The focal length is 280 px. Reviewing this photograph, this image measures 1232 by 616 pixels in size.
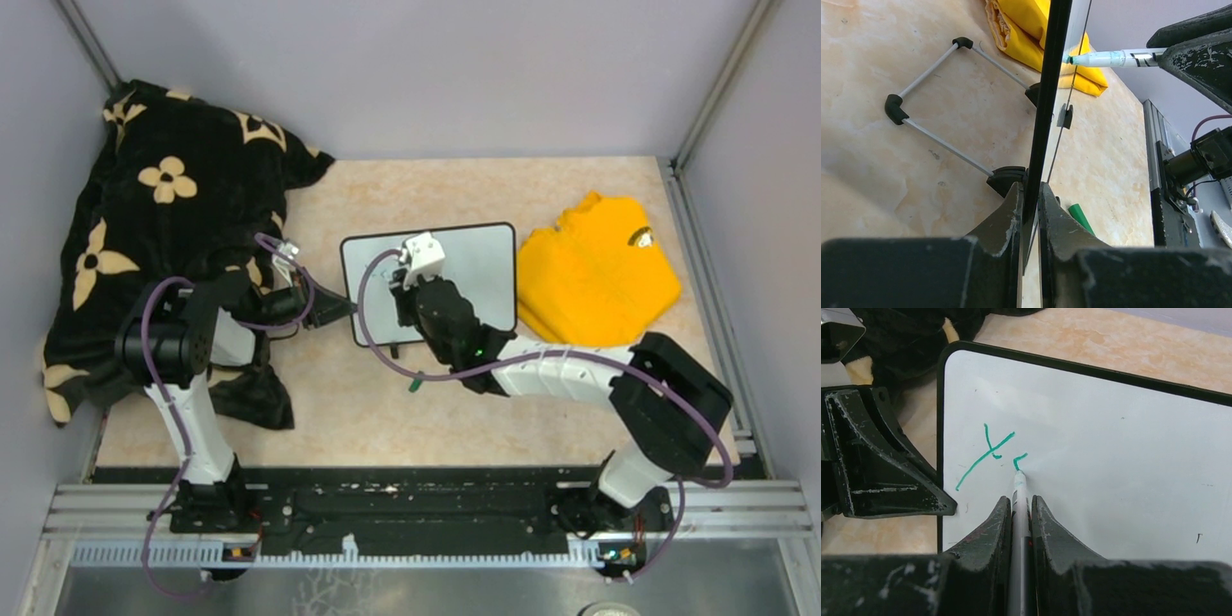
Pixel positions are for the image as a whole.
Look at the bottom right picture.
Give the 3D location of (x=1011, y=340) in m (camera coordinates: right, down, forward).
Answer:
(-0.024, -0.204, 0.468)

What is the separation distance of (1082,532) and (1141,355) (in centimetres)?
34.7

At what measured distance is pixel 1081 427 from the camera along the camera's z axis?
170 millimetres

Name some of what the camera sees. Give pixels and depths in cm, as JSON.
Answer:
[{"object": "marker", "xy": [1019, 483], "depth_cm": 18.4}]

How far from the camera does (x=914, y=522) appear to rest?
1.057ft

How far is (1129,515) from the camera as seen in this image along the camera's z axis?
0.180 meters

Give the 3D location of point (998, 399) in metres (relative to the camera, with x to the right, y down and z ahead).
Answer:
(-0.018, -0.041, 0.182)

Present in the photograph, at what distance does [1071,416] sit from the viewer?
170 mm

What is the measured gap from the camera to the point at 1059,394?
6.55 inches

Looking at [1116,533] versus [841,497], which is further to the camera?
[841,497]

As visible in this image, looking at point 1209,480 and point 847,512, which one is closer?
point 1209,480

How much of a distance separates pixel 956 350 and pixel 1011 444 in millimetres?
71

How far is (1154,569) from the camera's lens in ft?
0.110

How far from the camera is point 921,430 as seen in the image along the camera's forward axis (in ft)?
1.279

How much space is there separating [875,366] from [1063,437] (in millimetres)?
298

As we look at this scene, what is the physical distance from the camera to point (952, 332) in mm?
429

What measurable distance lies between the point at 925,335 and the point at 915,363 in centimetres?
4.3

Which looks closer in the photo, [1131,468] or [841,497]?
[1131,468]
